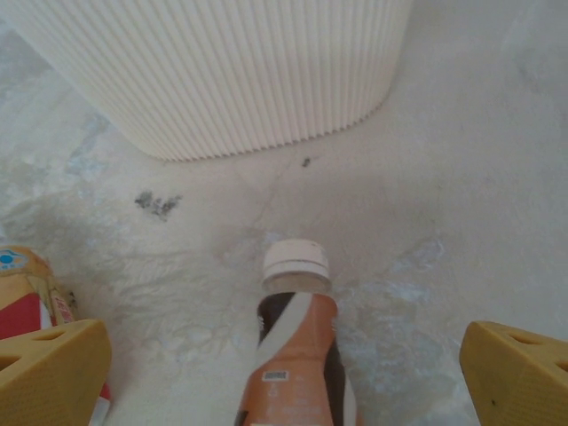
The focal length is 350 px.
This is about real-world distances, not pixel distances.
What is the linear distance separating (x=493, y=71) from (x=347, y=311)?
0.187 meters

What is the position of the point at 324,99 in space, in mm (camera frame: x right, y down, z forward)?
(24, -63, 198)

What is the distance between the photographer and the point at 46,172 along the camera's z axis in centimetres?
25.2

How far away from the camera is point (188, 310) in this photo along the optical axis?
191 millimetres

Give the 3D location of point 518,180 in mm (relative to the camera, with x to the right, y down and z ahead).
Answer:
(133, -17, 195)

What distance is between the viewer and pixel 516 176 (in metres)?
0.196

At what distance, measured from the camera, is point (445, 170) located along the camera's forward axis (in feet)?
0.672

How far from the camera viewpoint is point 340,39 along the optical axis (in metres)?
0.163

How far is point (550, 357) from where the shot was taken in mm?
71

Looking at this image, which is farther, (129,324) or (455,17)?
(455,17)

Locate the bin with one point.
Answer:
[222, 72]

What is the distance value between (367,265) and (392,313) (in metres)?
0.027

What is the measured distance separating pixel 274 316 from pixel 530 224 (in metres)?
0.144

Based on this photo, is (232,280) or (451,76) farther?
(451,76)

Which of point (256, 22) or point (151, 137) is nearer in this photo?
point (256, 22)

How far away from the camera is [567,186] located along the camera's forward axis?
0.621ft

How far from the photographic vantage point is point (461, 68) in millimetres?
236

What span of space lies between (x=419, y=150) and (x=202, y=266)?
0.147 meters
